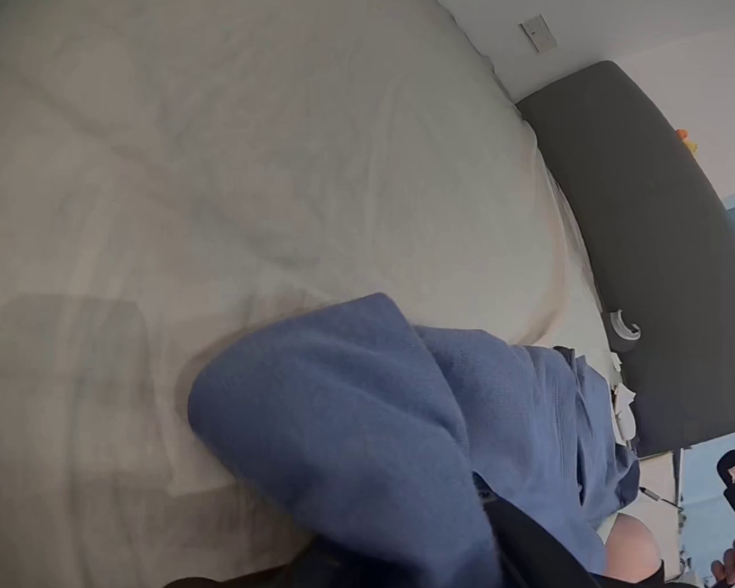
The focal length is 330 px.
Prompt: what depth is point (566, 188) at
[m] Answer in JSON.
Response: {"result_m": 0.951}

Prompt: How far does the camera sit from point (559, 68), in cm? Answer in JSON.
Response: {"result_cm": 104.0}

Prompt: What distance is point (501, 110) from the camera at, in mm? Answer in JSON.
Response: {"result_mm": 618}

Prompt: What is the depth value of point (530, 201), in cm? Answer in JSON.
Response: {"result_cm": 44.3}

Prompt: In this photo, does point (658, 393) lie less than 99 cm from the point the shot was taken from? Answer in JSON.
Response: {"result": true}

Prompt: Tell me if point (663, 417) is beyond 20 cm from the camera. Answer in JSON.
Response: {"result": true}

